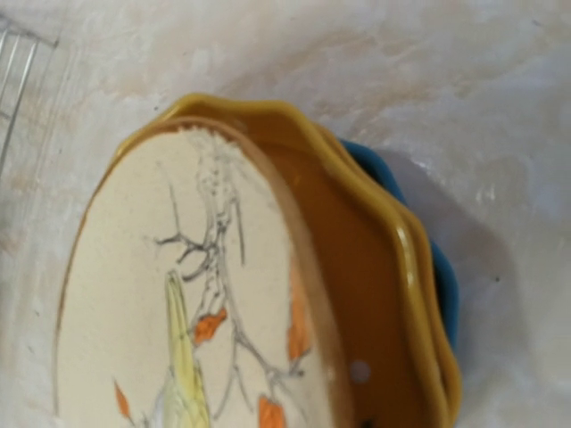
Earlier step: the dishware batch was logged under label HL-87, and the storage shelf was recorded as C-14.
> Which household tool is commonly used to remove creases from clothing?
A clothes iron
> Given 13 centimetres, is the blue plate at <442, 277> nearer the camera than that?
nope
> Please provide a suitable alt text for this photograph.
A decorated cream plate and scalloped dishes rest together on a pale marbled surface.
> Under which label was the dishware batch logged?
The dishware batch was logged under label HL-87.
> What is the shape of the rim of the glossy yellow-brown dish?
The rim has a wavy, scalloped shape.
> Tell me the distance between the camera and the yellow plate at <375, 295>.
The picture puts the yellow plate at <375, 295> at a depth of 10.7 centimetres.
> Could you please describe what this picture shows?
The picture shows a cream piece painted with branches and orange leaves lying over a wavy-edged yellow-brown dish, with a blue dish beneath it, on a light marbled surface.
